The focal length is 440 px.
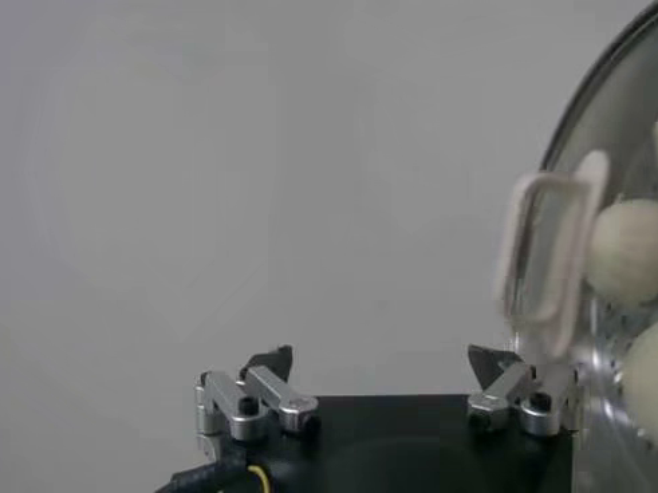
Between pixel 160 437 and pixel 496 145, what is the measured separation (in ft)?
1.89

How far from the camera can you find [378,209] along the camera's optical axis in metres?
0.56

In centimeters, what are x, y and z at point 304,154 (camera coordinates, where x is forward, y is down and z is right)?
(56.6, -11.7, -3.0)

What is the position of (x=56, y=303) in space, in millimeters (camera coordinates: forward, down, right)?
(592, 74, -352)

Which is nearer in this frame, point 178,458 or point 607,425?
point 607,425

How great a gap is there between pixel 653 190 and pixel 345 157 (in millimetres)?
341

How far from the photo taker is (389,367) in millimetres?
563

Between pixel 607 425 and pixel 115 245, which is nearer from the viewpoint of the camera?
pixel 607 425

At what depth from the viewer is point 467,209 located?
0.55 metres

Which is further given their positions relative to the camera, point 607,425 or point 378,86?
point 378,86

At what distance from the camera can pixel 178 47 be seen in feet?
1.89

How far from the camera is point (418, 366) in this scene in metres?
0.56

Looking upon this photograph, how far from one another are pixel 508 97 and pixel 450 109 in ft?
0.25

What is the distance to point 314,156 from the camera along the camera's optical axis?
56.6 centimetres

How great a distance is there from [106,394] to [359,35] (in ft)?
1.86

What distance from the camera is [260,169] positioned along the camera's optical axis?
22.47 inches

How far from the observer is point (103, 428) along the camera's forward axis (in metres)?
0.59

